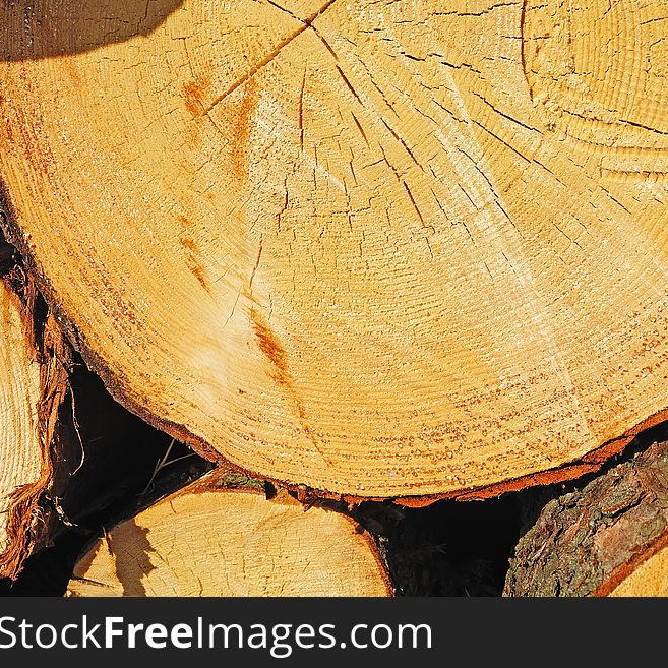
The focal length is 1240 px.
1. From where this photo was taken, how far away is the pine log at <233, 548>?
59.7cm.
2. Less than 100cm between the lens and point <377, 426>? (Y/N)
Y.
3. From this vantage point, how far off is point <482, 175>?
49.4cm.
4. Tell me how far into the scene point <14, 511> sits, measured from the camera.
59.0cm.
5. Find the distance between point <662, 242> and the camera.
49.4cm.
